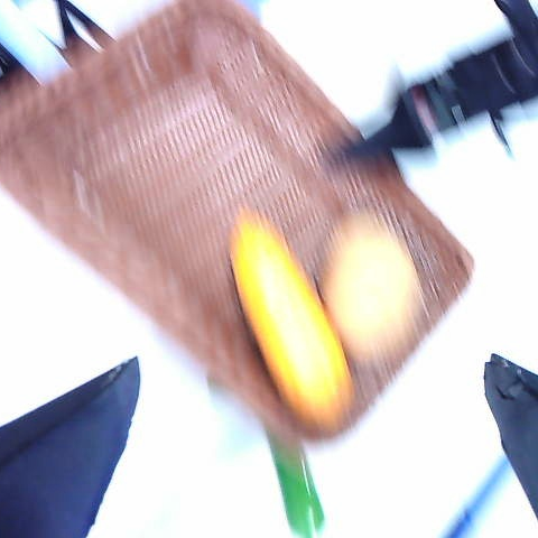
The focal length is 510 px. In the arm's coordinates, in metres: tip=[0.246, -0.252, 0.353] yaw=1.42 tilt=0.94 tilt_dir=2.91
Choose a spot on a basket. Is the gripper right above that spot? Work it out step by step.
Basket: pixel (172, 169)
Spot straight below the gripper: (274, 520)
Offset right in the picture ≈ -0.089 m
Offset up in the picture ≈ 0.222 m
Picture right, in the arm's axes = (cos(yaw), sin(yaw)) = (cos(1.42), sin(1.42)) = (0.150, 0.989)
Picture up, in the arm's axes = (-sin(yaw), cos(yaw)) = (-0.989, 0.150)
Move = offset right · picture right + offset up · picture up = -0.089 · (0.150, 0.989) + 0.222 · (-0.989, 0.150) = (-0.233, -0.055) m
Target = tip + move = (0.246, -0.252) + (-0.233, -0.055) = (0.013, -0.307) m
Length of the move = √((-0.233)² + (-0.055)²) = 0.239 m
Lined up (within 0.02 m)? 0.239 ≥ 0.02, so no
